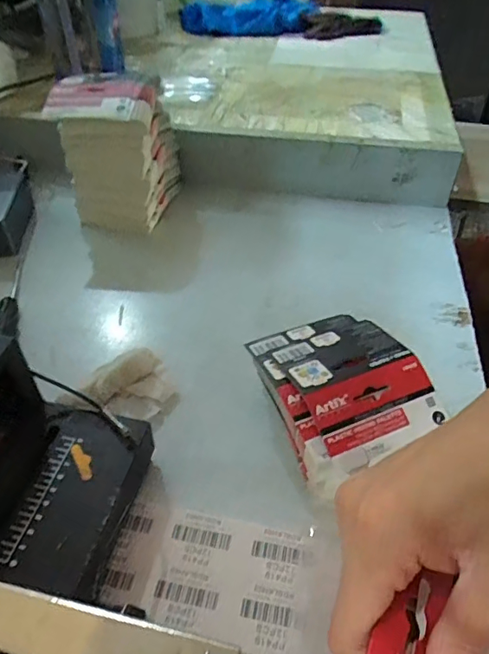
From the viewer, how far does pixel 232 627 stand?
1.060 feet

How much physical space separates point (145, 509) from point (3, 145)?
60.1 centimetres

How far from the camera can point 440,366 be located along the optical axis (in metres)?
0.489

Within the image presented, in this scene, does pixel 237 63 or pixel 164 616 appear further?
pixel 237 63

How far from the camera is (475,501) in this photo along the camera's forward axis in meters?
0.171

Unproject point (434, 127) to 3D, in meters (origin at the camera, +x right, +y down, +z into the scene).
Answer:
(0.271, -0.285, 0.710)

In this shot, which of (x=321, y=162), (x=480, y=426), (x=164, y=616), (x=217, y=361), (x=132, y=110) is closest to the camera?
(x=480, y=426)

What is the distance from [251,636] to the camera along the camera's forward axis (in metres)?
0.319

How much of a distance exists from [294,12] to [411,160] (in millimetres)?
569

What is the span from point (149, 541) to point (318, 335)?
0.210 metres

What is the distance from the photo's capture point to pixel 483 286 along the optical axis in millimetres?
815

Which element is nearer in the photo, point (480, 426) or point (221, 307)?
point (480, 426)

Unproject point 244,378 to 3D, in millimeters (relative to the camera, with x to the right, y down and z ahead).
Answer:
(0, 51, 482)

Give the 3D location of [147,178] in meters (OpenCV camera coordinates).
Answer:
(-0.119, -0.181, 0.606)

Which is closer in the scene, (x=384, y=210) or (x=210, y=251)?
(x=210, y=251)

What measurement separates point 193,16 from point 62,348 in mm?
875

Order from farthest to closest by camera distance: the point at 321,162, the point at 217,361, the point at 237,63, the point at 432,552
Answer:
the point at 237,63 → the point at 321,162 → the point at 217,361 → the point at 432,552

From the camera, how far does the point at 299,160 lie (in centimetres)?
67.7

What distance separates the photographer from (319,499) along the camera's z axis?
1.237 feet

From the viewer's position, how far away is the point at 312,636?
1.043 ft

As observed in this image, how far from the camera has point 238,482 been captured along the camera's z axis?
1.315 ft

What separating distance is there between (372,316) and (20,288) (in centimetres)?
39.1

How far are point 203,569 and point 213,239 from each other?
0.390 meters
